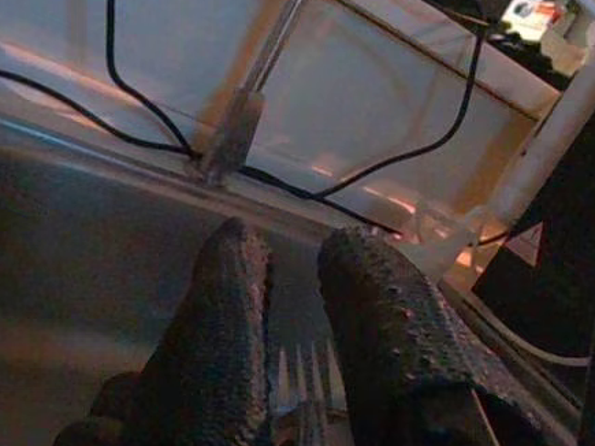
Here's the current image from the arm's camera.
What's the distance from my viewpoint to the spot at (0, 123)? Roughly 37.5 centimeters.
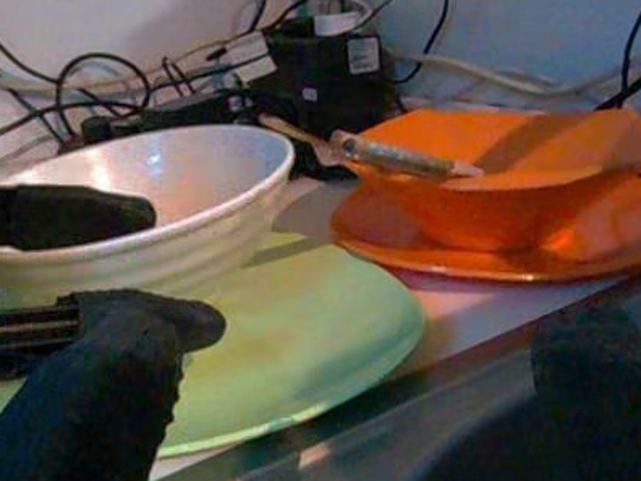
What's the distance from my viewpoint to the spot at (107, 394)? Roughly 7.5 centimeters.
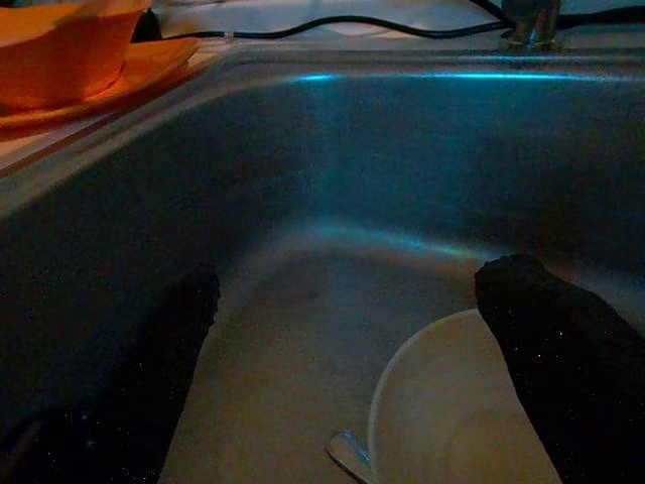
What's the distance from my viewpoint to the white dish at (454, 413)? Roughly 25.3 centimeters.
